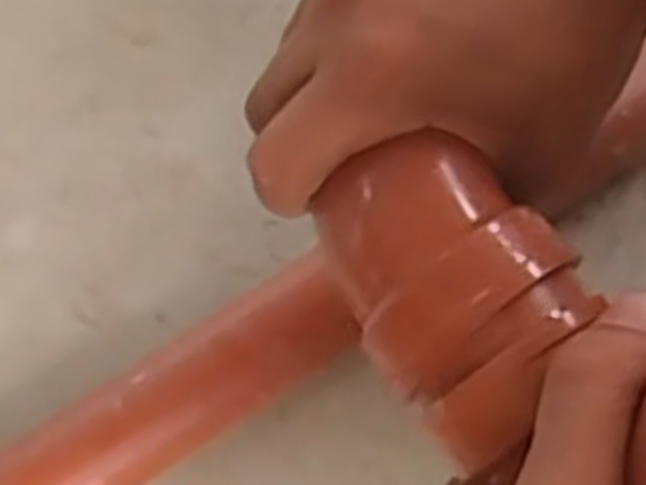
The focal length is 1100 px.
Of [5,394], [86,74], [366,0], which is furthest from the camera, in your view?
[86,74]

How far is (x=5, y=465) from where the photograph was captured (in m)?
0.55

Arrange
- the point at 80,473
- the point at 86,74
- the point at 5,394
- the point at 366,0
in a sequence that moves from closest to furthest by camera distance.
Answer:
the point at 366,0, the point at 80,473, the point at 5,394, the point at 86,74

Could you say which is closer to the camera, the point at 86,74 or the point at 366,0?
the point at 366,0

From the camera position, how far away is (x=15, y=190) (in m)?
0.66

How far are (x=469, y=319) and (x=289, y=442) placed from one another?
34.5cm

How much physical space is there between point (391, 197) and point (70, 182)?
0.39 m

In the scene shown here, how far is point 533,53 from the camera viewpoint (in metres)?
0.30

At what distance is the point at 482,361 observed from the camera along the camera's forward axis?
291mm

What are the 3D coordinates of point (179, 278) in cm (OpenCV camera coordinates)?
(-8.5, 2.1, 64.5)

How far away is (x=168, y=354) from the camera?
0.58 m

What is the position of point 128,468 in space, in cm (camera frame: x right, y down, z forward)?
(-10.0, 11.6, 56.2)

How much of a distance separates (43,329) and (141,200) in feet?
0.32

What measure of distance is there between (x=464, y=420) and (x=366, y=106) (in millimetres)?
88

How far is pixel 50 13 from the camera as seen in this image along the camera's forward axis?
71.0cm

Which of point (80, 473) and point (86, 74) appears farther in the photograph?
point (86, 74)

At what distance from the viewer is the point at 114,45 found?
2.310 ft

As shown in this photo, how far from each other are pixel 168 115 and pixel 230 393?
0.642 feet

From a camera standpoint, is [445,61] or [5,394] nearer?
[445,61]

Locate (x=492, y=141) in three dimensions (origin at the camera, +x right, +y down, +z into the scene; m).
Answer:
(0.048, -0.029, 0.315)

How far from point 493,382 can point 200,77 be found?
17.51 inches

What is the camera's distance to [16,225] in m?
0.65

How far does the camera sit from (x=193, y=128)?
67.8 centimetres
